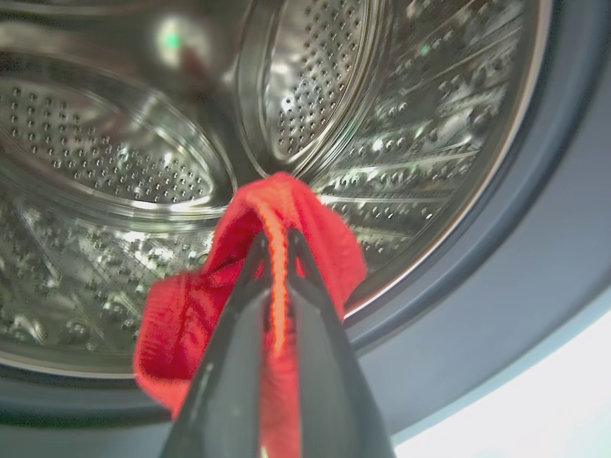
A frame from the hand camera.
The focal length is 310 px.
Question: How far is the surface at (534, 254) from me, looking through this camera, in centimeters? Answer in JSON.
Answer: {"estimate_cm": 18.6}

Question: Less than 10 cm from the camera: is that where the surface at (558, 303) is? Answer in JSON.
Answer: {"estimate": false}

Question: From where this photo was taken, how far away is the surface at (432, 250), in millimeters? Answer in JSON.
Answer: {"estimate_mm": 258}

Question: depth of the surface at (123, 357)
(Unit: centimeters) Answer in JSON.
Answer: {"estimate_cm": 20.6}

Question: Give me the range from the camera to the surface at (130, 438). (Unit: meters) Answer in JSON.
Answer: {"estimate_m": 0.168}

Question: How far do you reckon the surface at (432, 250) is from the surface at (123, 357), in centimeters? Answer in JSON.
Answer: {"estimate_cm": 24.2}

